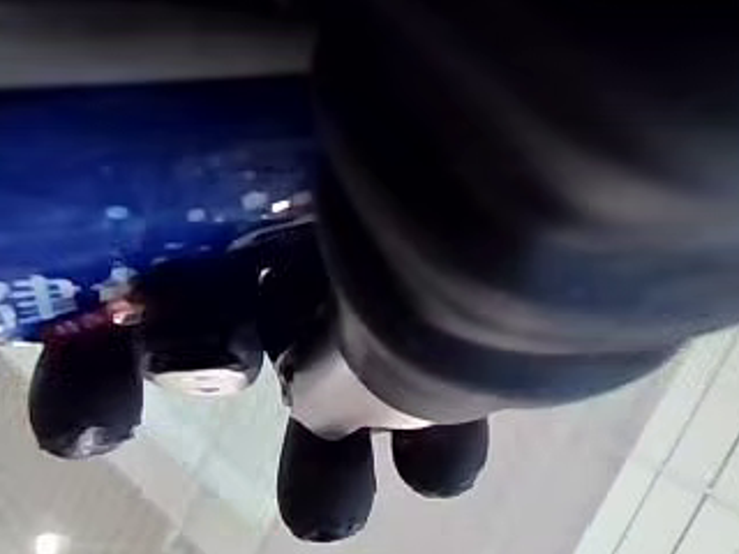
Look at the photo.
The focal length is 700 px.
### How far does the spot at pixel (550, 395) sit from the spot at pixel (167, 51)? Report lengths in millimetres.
55 mm

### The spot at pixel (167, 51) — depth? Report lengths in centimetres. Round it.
8 cm

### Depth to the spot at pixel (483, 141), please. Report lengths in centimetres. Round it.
6 cm

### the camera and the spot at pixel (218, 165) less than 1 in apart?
No

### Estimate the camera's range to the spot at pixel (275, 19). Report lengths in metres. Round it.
0.08 m

